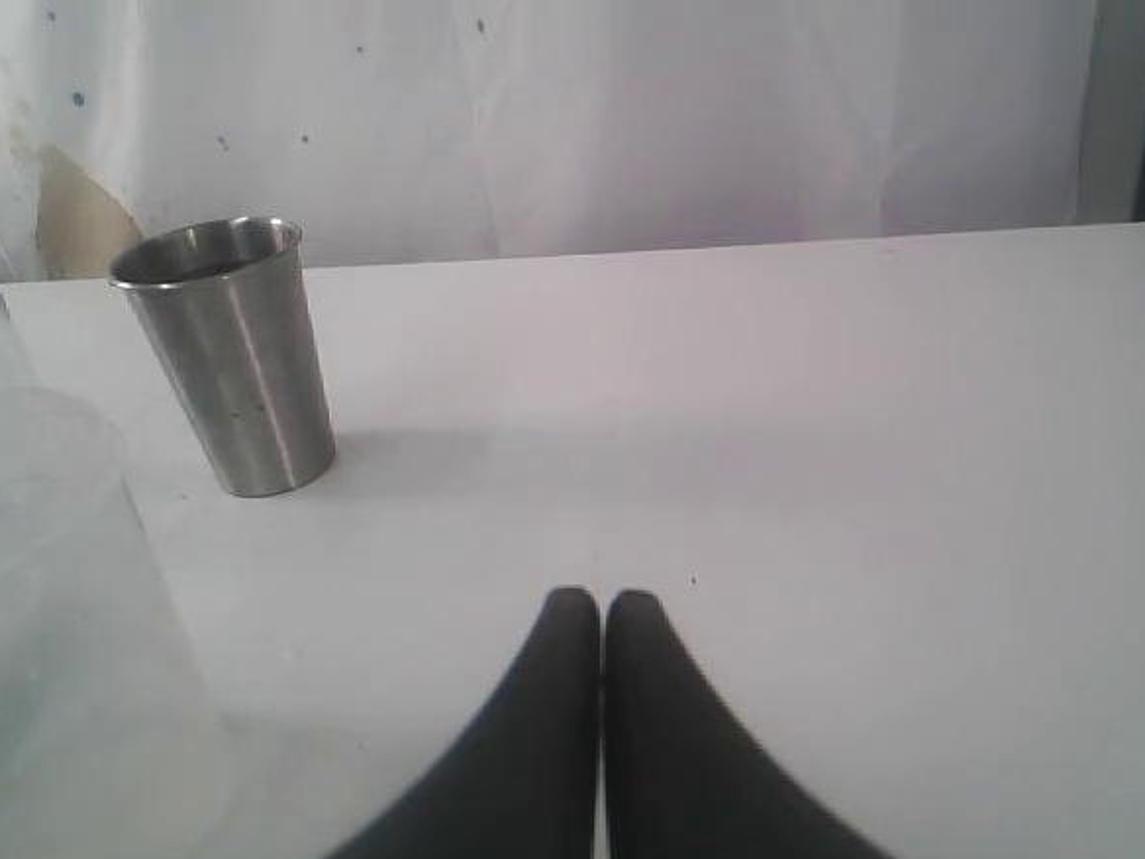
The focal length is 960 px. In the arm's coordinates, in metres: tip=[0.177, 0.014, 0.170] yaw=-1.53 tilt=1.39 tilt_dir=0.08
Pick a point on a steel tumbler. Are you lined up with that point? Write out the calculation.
Steel tumbler: at (232, 363)
Going straight down, the gripper lands: below the picture
Error right in the picture ≈ -0.158 m
Error up in the picture ≈ 0.271 m
Picture right, in the arm's axes = (cos(yaw), sin(yaw)) = (cos(-1.53), sin(-1.53)) = (0.041, -0.999)
Picture up, in the arm's axes = (-sin(yaw), cos(yaw)) = (0.999, 0.041)
Move = error right × picture right + error up × picture up = -0.158 × (0.041, -0.999) + 0.271 × (0.999, 0.041) = (0.264, 0.169) m
Goal = tip + move = (0.177, 0.014) + (0.264, 0.169) = (0.441, 0.183) m
Distance to move = √(0.264² + 0.169²) = 0.313 m
Lined up (within 0.02 m)? 0.313 ≥ 0.02, so no
